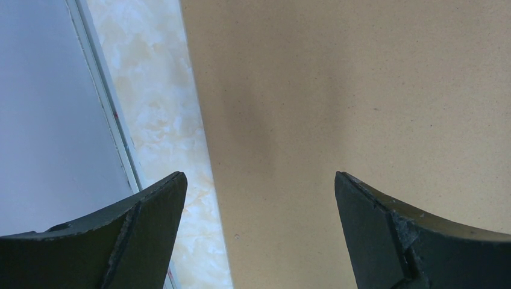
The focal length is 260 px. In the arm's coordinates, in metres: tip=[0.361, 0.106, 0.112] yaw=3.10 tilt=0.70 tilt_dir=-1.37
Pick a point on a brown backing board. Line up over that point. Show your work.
Brown backing board: pixel (355, 87)
Where the gripper would land: (279, 146)
Error right in the picture ~ 0.062 m
Error up in the picture ~ 0.054 m
Picture right, in the arm's axes = (cos(yaw), sin(yaw)) = (cos(3.10), sin(3.10)) = (-0.999, 0.042)
Picture up, in the arm's axes = (-sin(yaw), cos(yaw)) = (-0.042, -0.999)
Move = error right * picture right + error up * picture up = 0.062 * (-0.999, 0.042) + 0.054 * (-0.042, -0.999) = (-0.064, -0.051) m
New position = tip + move = (0.361, 0.106) + (-0.064, -0.051) = (0.297, 0.055) m
Length of the move = sqrt((-0.064)**2 + (-0.051)**2) = 0.082 m
Lined up before the move (within 0.02 m)? 0.082 >= 0.02, so no
